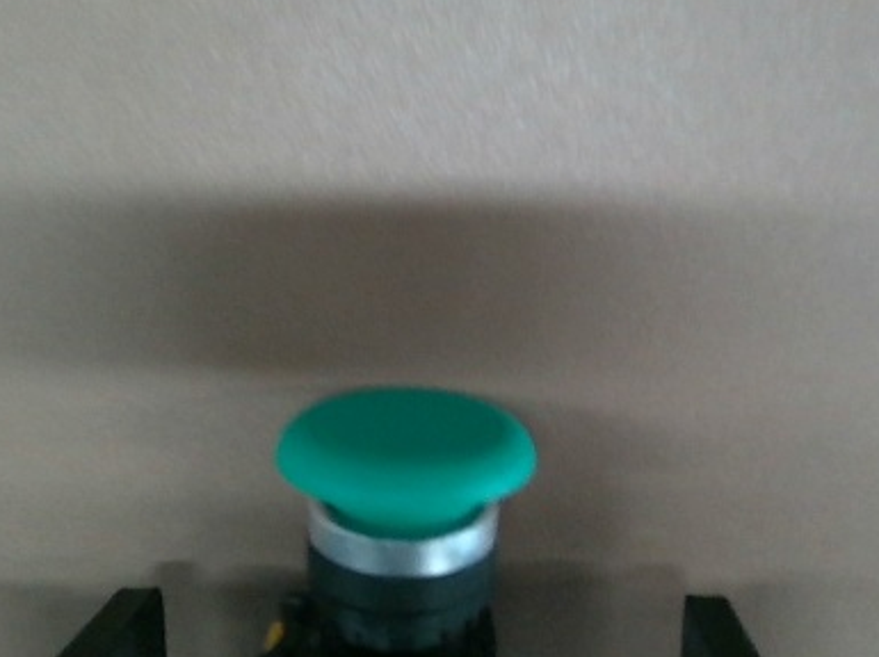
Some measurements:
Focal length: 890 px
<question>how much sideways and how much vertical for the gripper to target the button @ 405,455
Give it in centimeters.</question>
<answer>0.2 to the left, 3.9 up</answer>
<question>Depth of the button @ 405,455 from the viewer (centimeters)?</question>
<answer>13.2</answer>
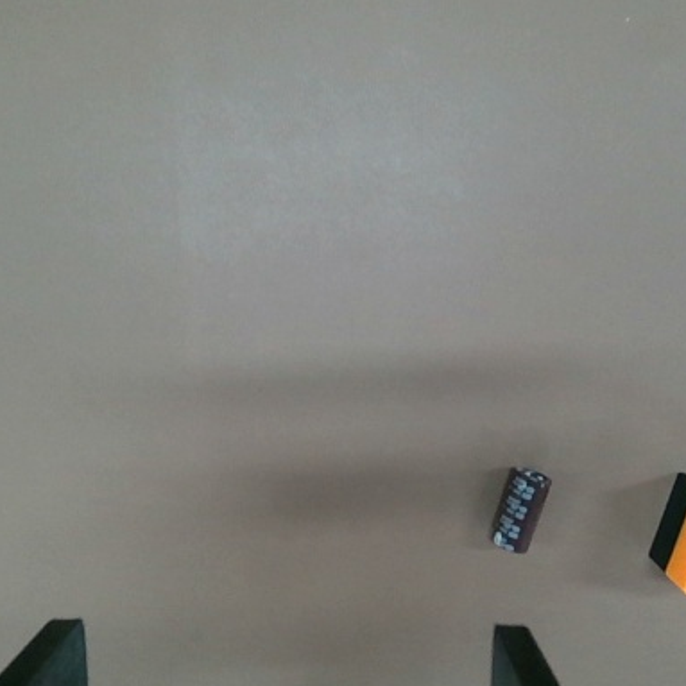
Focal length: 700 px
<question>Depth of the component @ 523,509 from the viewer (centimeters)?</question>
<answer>52.9</answer>
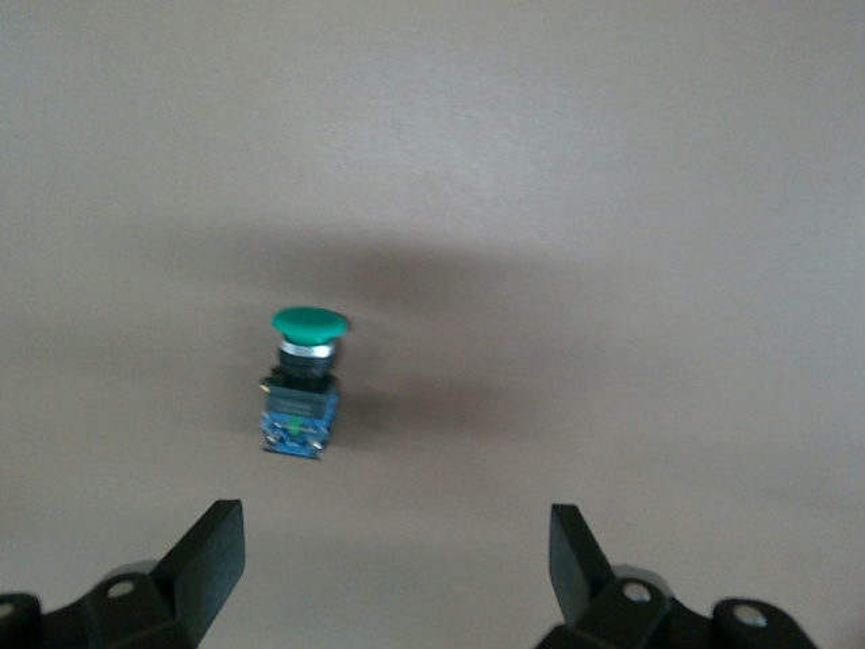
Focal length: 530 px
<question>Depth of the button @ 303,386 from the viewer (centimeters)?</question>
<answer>28.3</answer>
